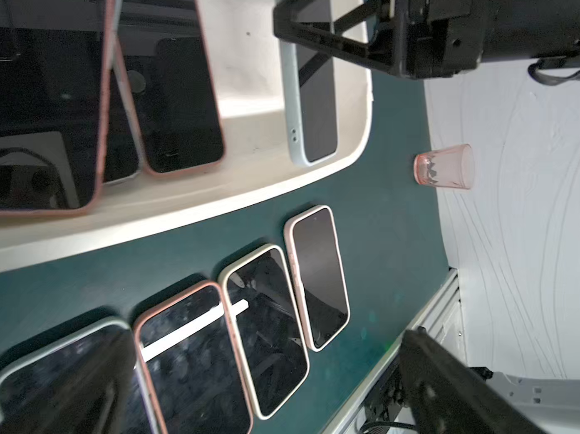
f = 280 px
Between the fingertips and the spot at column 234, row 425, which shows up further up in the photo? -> The fingertips are further up in the photo.
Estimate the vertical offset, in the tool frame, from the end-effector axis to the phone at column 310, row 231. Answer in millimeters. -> Move 99 mm down.
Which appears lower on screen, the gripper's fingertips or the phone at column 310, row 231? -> In the image, the gripper's fingertips appear lower than the phone at column 310, row 231.
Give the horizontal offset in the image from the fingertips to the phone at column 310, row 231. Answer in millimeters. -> That's 48 mm right.
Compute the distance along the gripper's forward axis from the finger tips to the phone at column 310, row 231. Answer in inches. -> 8.2 in more.
